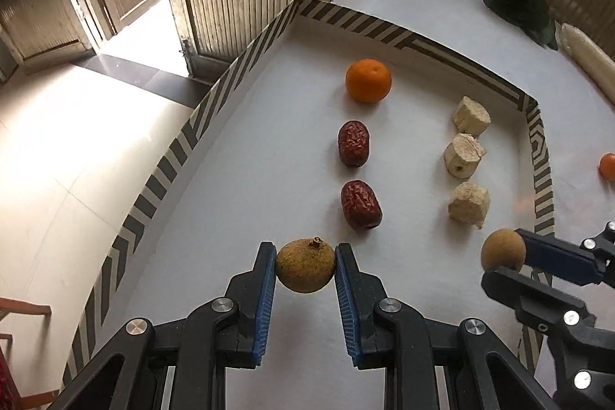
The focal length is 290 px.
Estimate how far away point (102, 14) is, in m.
1.15
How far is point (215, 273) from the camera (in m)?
0.14
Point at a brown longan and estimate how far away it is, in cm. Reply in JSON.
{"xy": [305, 265], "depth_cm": 10.9}
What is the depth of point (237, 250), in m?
0.14
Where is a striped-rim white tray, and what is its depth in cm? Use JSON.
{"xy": [155, 188], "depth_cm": 12.6}
